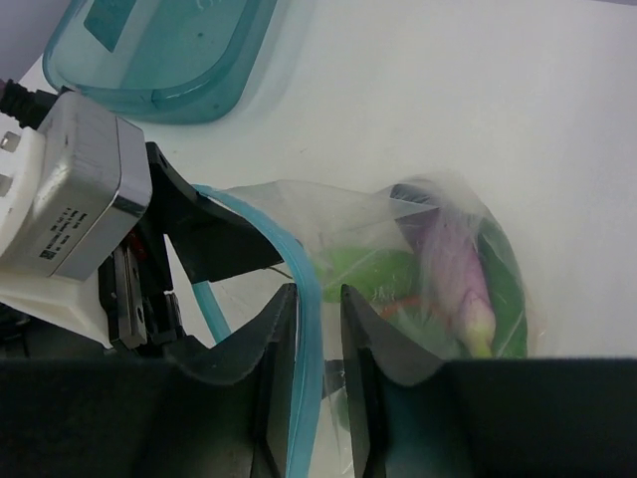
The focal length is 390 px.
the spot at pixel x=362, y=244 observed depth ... 37.0cm
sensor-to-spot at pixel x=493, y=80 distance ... 44.3cm
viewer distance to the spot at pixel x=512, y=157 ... 40.4cm
